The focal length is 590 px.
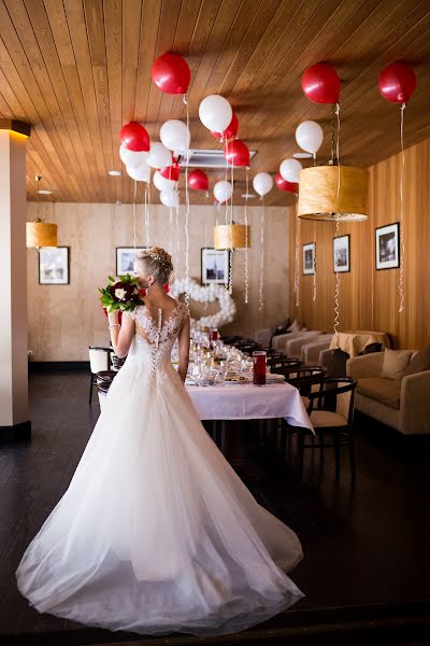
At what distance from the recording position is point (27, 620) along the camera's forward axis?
2.75m

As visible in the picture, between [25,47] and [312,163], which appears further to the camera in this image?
[312,163]

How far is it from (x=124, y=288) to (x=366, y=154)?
581 cm

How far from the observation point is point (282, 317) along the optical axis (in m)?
13.3

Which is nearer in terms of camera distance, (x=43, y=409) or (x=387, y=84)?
(x=387, y=84)

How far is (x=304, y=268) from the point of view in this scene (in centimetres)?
1212

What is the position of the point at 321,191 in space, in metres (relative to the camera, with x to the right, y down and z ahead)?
(0.83, -1.02, 4.61)

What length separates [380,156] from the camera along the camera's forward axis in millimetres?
8305

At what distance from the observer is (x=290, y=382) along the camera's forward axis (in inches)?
204

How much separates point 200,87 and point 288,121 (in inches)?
55.5

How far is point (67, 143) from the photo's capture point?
7.46m

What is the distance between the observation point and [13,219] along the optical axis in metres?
6.41

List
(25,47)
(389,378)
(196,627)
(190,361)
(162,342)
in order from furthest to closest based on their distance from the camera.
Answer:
(389,378) > (190,361) > (25,47) > (162,342) > (196,627)

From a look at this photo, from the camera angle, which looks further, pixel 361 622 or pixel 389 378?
pixel 389 378

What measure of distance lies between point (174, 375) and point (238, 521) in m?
0.90

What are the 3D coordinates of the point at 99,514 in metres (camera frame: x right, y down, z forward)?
(-0.61, 1.00, 3.11)

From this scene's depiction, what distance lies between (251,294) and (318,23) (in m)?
9.07

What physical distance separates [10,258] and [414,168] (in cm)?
511

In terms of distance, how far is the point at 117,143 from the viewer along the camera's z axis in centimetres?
747

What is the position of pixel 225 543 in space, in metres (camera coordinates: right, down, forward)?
(0.05, 1.14, 3.08)

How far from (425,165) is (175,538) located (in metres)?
6.01

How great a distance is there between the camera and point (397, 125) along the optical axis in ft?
21.9

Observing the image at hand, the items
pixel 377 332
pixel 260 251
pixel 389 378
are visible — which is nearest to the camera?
pixel 389 378
